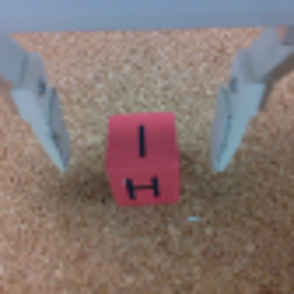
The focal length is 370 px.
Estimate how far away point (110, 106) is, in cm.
23.8
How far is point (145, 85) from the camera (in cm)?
24.7
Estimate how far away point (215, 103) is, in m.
0.235
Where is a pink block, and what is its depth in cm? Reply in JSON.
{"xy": [141, 159], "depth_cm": 17.1}
